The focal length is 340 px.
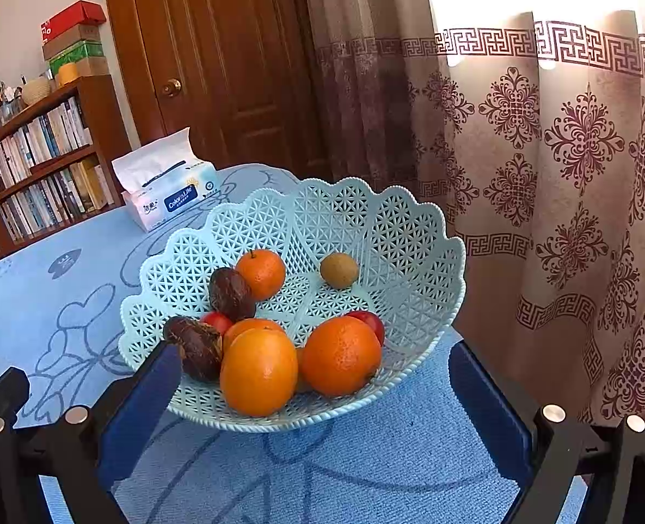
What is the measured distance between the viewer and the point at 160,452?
15.5cm

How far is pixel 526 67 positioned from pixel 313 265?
1.666ft

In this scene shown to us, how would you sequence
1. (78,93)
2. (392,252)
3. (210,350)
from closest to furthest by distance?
1. (210,350)
2. (392,252)
3. (78,93)

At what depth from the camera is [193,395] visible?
157mm

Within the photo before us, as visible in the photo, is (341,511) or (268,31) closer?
(341,511)

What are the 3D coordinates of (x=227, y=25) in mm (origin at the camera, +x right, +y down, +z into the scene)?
(-358, -904, 1013)

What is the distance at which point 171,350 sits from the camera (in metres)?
0.10

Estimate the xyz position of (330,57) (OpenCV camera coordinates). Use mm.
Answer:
(27, -603, 861)

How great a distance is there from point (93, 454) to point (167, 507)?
0.366 feet

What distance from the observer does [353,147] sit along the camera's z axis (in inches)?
37.20

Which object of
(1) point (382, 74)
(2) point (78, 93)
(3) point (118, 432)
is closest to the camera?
(3) point (118, 432)

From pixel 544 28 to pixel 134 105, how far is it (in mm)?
1395

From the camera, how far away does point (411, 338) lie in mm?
176

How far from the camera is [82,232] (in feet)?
1.48

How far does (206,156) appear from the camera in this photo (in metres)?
1.28

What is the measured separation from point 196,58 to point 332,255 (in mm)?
1240

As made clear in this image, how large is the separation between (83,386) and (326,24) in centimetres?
98.9

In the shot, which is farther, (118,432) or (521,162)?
(521,162)

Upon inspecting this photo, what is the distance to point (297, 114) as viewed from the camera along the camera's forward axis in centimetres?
123.8

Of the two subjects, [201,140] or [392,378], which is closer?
[392,378]

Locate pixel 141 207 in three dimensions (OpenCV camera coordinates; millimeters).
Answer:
(-233, -70, 383)

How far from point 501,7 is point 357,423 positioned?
2.052ft

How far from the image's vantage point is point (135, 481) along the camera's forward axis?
138 mm
